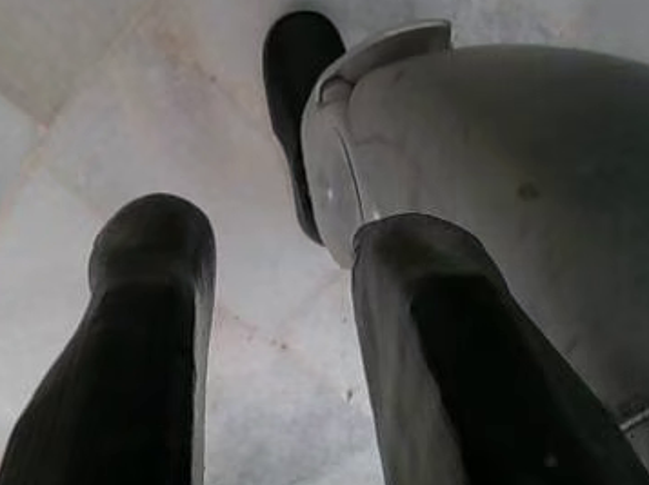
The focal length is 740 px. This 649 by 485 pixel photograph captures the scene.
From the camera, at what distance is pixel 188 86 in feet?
1.92

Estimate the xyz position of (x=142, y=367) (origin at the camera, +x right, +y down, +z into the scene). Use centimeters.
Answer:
(-1.5, 1.1, 6.2)

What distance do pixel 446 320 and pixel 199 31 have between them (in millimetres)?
541

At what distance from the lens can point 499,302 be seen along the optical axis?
3.05 inches

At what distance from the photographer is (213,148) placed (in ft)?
1.97

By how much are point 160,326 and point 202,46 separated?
54.2 cm

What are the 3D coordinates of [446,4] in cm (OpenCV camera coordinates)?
(9.4, -18.7, 59.0)

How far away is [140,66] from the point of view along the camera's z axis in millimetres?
576

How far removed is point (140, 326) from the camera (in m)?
0.07

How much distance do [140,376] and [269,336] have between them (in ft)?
1.94

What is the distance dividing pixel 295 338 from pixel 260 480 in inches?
5.64

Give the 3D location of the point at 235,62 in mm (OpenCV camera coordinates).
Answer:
(-71, -143, 583)

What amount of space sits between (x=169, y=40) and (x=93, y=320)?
542mm

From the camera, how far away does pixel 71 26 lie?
1.843 ft

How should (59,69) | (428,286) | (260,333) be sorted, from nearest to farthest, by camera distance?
1. (428,286)
2. (59,69)
3. (260,333)

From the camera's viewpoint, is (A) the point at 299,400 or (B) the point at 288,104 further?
(A) the point at 299,400

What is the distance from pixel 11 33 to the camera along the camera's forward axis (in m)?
0.56

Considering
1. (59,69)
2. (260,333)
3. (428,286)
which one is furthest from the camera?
(260,333)

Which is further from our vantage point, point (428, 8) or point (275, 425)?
point (275, 425)

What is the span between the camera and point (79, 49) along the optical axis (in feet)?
1.86

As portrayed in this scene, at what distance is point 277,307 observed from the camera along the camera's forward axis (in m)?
0.64

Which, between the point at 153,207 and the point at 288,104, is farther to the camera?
the point at 288,104

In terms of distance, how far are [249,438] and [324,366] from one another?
3.78 inches
